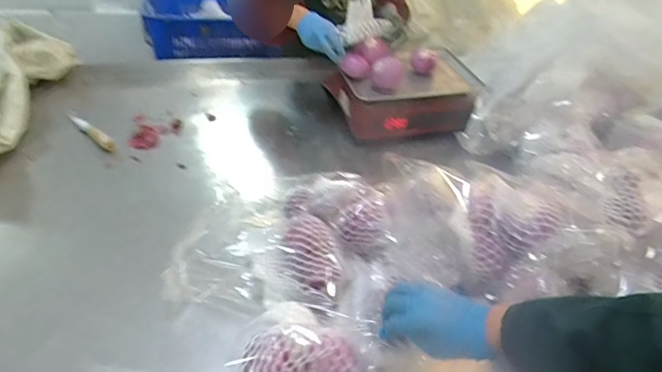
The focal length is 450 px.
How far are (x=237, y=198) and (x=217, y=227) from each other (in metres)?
0.084

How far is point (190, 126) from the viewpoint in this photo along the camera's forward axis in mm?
1071

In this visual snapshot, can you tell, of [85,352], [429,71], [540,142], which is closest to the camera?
[85,352]

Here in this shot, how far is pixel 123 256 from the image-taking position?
752 mm

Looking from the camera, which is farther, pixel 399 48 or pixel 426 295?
pixel 399 48

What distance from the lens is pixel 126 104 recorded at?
3.699ft

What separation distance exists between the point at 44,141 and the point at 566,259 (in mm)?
1024

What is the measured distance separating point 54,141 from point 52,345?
0.519 metres

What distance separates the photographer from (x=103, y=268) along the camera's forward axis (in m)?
0.727

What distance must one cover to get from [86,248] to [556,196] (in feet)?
2.496

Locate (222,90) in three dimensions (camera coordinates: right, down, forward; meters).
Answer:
(-0.292, -0.257, 1.224)

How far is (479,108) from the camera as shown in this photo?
3.312 feet

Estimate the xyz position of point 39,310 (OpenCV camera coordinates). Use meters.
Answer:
(-0.425, 0.181, 0.661)

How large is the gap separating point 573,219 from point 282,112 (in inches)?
29.20

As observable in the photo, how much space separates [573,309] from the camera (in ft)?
1.508

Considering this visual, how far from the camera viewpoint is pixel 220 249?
2.444 feet

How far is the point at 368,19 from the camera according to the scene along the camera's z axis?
3.625ft

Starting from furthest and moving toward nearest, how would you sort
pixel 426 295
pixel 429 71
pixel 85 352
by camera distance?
pixel 429 71, pixel 85 352, pixel 426 295

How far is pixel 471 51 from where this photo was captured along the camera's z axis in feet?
4.590

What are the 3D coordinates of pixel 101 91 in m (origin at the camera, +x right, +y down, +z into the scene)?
(-0.596, -0.245, 1.177)

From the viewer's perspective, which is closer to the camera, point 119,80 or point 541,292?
point 541,292

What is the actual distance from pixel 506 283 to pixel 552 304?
7.42 inches

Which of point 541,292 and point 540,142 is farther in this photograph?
point 540,142
